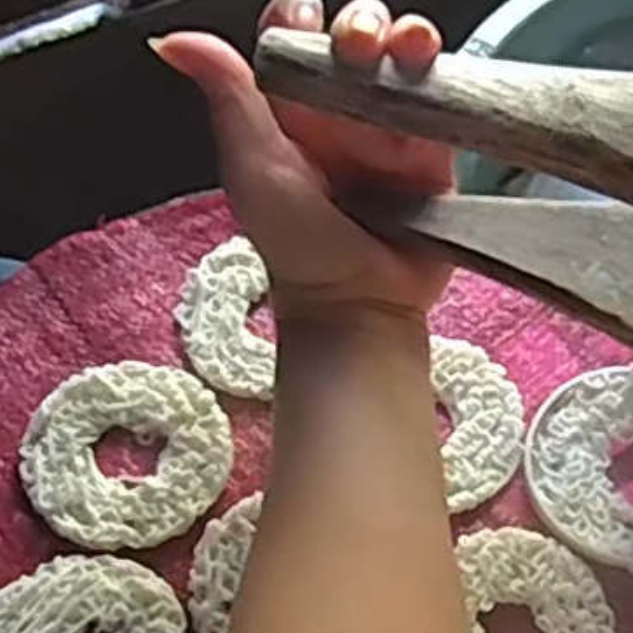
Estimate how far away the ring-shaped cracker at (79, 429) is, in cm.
40.8
